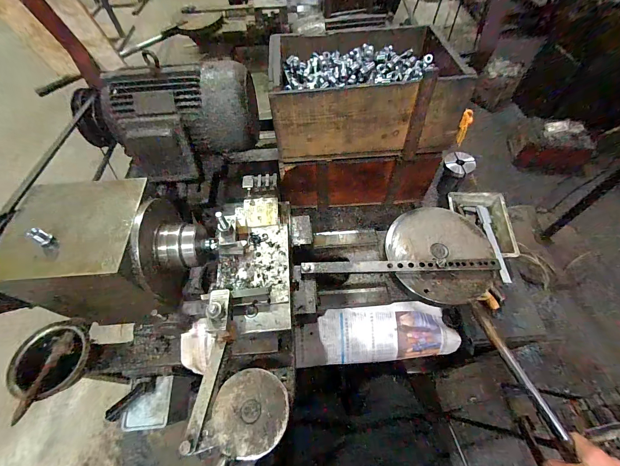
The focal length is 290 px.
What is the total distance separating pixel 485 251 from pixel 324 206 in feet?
1.235

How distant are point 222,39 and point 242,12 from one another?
0.125 meters

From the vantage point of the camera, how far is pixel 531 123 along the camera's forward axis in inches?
71.06

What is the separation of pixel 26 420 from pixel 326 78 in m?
1.628

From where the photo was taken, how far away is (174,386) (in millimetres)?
600

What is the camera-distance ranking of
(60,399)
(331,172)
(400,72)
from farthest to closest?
(60,399) → (331,172) → (400,72)

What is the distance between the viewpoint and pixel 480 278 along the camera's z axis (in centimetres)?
49.3

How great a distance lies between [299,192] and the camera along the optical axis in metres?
0.684

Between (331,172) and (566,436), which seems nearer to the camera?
(566,436)

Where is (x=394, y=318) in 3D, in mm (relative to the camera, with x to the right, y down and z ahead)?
(164, 167, 565)

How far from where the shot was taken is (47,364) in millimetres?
531

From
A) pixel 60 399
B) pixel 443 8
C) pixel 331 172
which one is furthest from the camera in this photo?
pixel 443 8

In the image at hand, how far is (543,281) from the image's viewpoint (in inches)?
50.71

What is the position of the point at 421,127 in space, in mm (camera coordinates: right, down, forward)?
(212, -199, 548)

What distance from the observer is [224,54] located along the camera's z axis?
1.171 meters

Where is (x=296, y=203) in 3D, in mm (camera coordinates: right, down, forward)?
(-34, -73, 710)

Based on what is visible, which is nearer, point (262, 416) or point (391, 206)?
point (262, 416)

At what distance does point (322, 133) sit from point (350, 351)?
424mm

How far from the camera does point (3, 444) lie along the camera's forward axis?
3.661 feet

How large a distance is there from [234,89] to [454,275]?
55.4 cm

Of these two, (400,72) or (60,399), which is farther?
(60,399)

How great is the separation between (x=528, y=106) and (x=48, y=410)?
301.8cm

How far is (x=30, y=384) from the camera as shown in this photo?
50.9 centimetres
